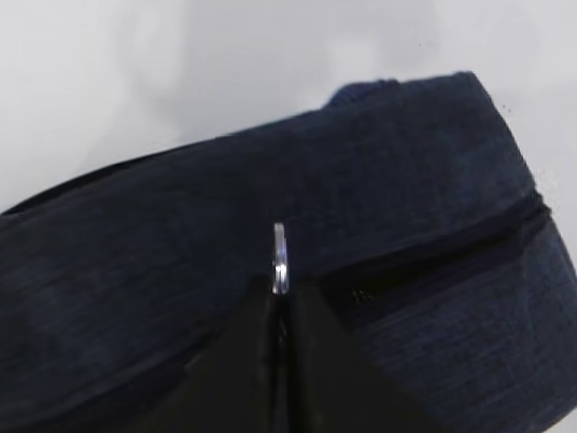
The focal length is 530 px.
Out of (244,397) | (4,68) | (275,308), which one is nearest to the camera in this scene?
(244,397)

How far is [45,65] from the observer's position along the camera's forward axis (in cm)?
34.3

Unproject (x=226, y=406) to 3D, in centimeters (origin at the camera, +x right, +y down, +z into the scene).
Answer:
(-0.8, 2.5, 7.1)

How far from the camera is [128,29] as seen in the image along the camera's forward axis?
0.354 m

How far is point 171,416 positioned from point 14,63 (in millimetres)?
339

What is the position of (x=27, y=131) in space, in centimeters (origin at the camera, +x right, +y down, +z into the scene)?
(-16.6, -5.4, 33.7)

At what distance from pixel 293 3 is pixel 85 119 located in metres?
0.165

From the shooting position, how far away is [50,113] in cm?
34.0

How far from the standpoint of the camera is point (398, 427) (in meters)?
0.066

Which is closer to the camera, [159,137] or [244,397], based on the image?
[244,397]

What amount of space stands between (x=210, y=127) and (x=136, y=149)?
0.167 feet

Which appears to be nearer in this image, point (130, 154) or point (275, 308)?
point (275, 308)

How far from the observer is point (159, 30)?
35.8cm

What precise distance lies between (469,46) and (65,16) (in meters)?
0.288

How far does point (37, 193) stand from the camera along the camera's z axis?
1.095 ft

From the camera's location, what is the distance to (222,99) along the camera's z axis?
0.360m

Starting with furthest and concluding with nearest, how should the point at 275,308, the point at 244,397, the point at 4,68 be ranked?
the point at 4,68 → the point at 275,308 → the point at 244,397

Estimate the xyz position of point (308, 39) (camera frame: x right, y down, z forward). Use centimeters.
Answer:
(1.4, -12.7, 37.5)

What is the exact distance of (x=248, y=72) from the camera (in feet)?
1.196

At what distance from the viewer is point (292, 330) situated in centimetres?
9.8

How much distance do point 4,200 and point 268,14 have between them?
214mm

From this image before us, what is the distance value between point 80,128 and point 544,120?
0.332 m

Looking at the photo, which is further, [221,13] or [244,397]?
[221,13]
